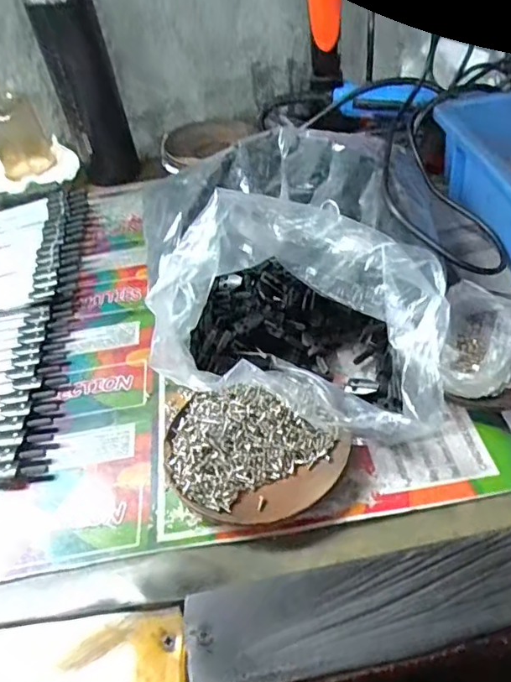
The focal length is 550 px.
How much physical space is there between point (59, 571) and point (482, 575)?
9.08 inches

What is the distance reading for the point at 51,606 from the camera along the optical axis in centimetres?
29.8

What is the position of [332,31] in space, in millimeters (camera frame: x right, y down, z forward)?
(82, -326, 597)

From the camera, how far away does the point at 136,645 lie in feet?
0.907

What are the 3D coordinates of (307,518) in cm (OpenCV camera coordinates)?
(3.0, 10.1, 31.0)

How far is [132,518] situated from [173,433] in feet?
0.187

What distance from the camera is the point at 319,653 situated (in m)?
0.258

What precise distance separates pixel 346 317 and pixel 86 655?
274 millimetres

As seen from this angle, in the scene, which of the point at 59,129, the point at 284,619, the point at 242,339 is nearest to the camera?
the point at 284,619

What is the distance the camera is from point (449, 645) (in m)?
0.258

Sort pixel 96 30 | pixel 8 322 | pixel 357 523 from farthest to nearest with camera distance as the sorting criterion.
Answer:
pixel 96 30, pixel 8 322, pixel 357 523

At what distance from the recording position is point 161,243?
461mm

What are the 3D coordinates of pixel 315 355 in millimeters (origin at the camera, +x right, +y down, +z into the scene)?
(45, 11, 410)

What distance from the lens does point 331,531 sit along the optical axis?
311 millimetres

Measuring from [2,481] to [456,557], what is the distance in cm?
28.3

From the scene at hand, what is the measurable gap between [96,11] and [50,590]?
55.0 cm

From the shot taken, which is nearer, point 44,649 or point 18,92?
point 44,649

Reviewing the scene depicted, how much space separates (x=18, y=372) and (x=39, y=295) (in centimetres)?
8.4

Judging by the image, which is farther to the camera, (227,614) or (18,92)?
(18,92)

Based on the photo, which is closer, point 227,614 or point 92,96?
point 227,614

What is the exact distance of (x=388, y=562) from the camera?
0.285 meters

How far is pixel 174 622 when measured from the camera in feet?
0.924

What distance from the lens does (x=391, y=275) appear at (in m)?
0.376
